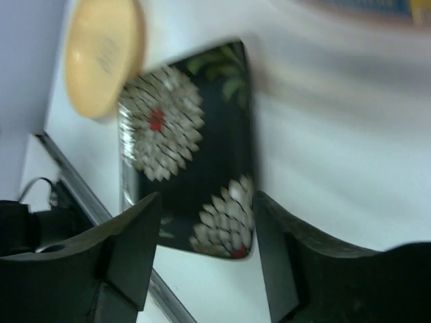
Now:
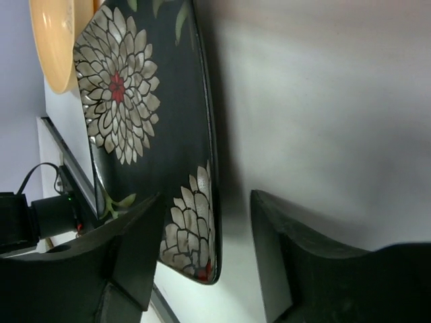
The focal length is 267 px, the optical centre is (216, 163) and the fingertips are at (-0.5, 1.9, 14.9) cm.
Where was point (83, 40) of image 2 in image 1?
[134, 83]
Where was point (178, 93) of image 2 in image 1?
[222, 133]
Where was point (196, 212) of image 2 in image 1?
[228, 215]
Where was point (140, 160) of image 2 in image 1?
[173, 178]
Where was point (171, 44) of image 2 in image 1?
[222, 101]
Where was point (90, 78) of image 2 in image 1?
[132, 111]
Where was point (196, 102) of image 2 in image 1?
[239, 141]
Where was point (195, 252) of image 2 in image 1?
[229, 242]
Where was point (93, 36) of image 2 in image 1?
[147, 82]
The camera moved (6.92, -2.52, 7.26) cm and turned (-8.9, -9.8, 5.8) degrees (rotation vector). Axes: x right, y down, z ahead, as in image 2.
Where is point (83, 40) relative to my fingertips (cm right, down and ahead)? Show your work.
Same point in image 1: (134, 83)
Lens distortion: small
Corrected for the turn = (134, 83) rotated by (8.9, 9.8, -5.8) degrees = (169, 46)
Disparity in x = 169 - 83 = 86 px
Pixels from centre = 169 - 216 = -47 px
Depth = (focal length × move right - pixels from centre × move ahead) / disparity = (267 × 6.92 - (-47) × 7.26) / 86 = (1847.64 - (-341.22)) / 86 = 2188.86 / 86 = 25.5 cm
Right of the camera ≈ -12.9 cm
Down from the camera ≈ -11.9 cm
From the fingertips = (right, down, depth) - fingertips = (-12.9, -11.9, 25.5) - (-0.5, 1.9, 14.9) = (-12.4, -13.8, 10.6) cm
Between the fingers? no
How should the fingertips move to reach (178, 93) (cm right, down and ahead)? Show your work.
Same point in image 1: (222, 133)
Lens distortion: small
Corrected for the turn = (222, 133) rotated by (8.9, 9.8, -5.8) degrees = (264, 86)
Disparity in x = 264 - 178 = 86 px
Pixels from centre = 264 - 216 = 48 px
Depth = (focal length × move right - pixels from centre × move ahead) / disparity = (267 × 6.92 - 48 × 7.26) / 86 = (1847.64 - 348.48) / 86 = 1499.16 / 86 = 17.4 cm
Right of the camera = (x - centre x) × depth / focal length = (178 - 216) × 17.4 / 267 = -2.5 cm
Down from the camera = (y - centre y) × depth / focal length = (93 - 163) × 17.4 / 267 = -4.6 cm
From the fingertips = (right, down, depth) - fingertips = (-2.5, -4.6, 17.4) - (-0.5, 1.9, 14.9) = (-2.0, -6.5, 2.5) cm
Between the fingers? no
